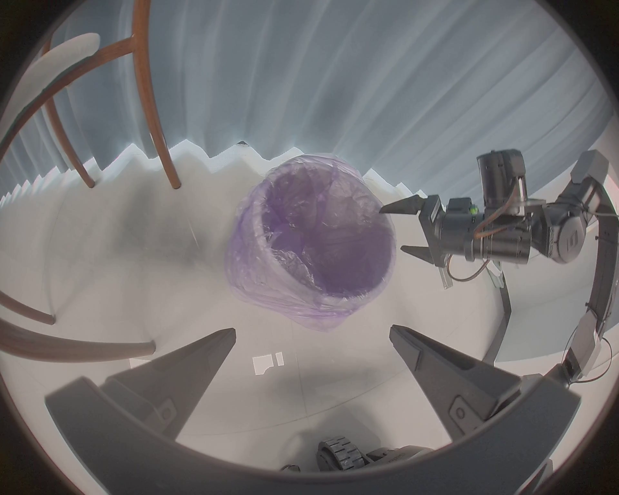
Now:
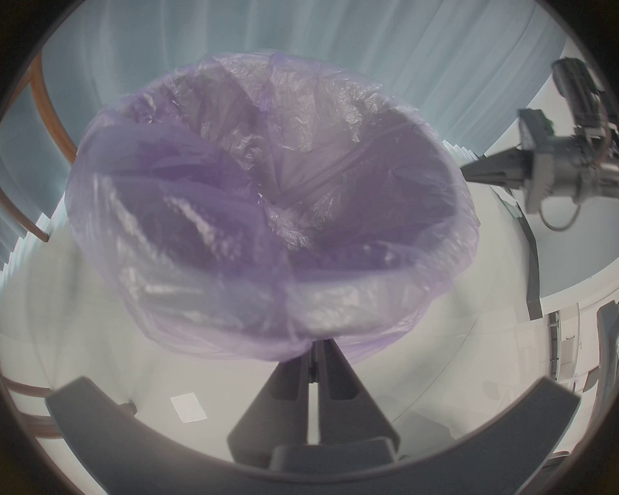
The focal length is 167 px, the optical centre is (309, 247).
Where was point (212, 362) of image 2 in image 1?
[233, 325]
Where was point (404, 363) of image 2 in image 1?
[354, 364]
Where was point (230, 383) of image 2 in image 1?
[241, 341]
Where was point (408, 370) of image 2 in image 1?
[355, 370]
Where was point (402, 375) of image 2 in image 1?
[350, 372]
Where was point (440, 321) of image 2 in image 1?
[388, 346]
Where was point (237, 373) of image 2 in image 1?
[248, 336]
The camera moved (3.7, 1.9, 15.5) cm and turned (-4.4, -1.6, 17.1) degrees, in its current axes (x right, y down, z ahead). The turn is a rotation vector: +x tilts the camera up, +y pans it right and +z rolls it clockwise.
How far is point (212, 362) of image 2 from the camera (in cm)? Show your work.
Same point in image 1: (233, 325)
Lens distortion: too large to triangulate
Depth ≈ 19.1 cm
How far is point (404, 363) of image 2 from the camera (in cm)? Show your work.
Same point in image 1: (354, 364)
Lens distortion: too large to triangulate
Depth ≈ 24.1 cm
